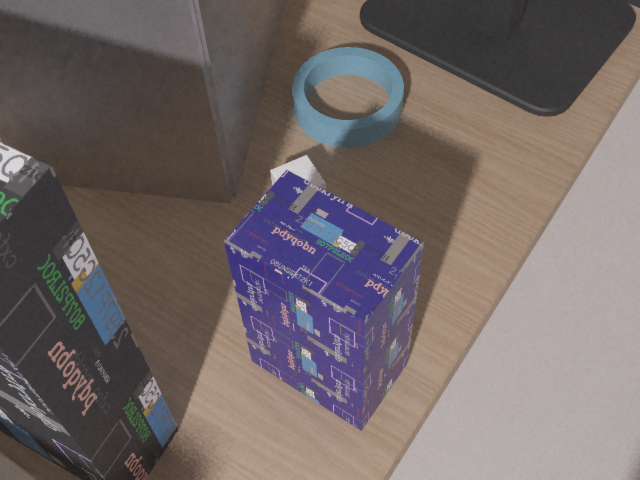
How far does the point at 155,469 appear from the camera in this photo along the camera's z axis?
56.1cm

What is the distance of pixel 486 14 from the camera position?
2.460 feet

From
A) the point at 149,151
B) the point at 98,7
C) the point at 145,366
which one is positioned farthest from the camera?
the point at 149,151

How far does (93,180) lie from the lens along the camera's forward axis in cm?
68.3

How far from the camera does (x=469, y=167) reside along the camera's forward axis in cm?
69.4

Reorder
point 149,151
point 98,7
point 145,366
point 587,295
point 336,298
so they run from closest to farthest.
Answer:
point 336,298 < point 145,366 < point 98,7 < point 149,151 < point 587,295

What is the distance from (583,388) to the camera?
1412mm

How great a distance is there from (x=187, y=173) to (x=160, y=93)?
3.55 inches

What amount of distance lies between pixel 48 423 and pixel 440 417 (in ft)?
3.380

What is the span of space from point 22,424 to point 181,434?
0.116m

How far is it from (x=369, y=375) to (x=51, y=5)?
30.6 cm

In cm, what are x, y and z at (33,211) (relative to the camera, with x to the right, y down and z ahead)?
(-11.4, -1.1, 33.2)

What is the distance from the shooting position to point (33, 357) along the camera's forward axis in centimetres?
37.4

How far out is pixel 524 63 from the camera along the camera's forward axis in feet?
2.440

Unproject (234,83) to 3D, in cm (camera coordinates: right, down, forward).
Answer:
(-6.5, -11.9, 63.3)

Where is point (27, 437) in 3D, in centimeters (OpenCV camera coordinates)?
(-18.7, 12.6, 53.0)

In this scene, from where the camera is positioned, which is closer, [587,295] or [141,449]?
[141,449]

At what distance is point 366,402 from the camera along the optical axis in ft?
1.767

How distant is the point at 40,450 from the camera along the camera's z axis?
549 mm

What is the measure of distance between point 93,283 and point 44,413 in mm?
80

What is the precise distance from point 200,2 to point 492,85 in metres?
0.310

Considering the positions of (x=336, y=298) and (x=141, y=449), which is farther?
(x=141, y=449)

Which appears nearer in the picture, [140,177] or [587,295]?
[140,177]
